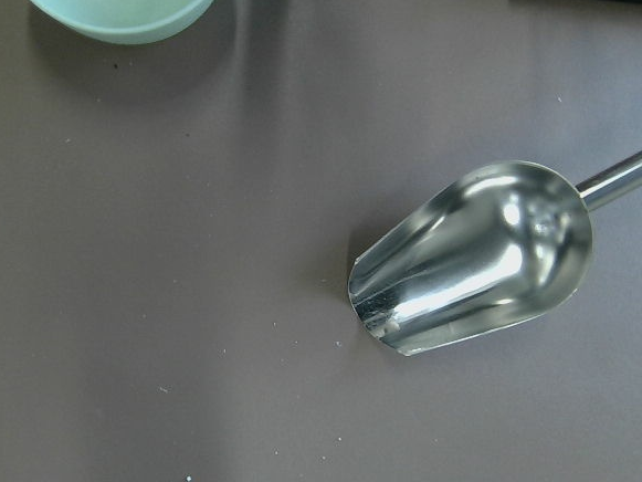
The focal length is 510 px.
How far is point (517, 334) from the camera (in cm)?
34.5
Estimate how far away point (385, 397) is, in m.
0.341
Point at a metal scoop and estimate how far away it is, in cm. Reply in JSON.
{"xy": [475, 254], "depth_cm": 32.1}
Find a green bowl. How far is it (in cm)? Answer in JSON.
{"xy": [123, 12], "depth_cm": 32.8}
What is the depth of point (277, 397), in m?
0.338
